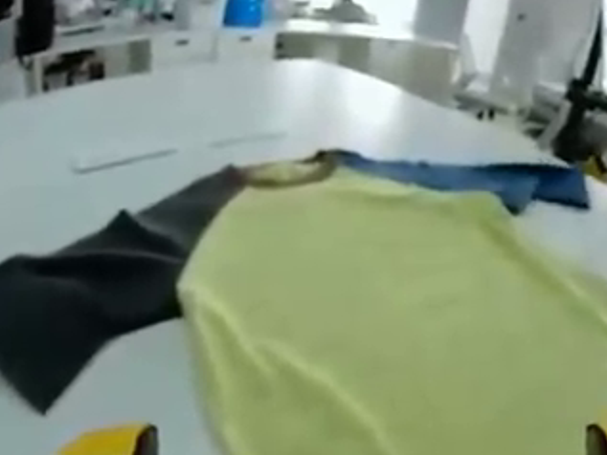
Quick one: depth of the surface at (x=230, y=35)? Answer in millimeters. 2240
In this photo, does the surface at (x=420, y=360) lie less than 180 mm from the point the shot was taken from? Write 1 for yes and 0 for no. 0
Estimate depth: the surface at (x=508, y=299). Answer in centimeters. 28.2
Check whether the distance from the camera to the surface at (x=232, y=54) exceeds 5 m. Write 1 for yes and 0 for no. 0
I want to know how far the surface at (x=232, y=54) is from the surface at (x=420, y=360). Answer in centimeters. 241.5
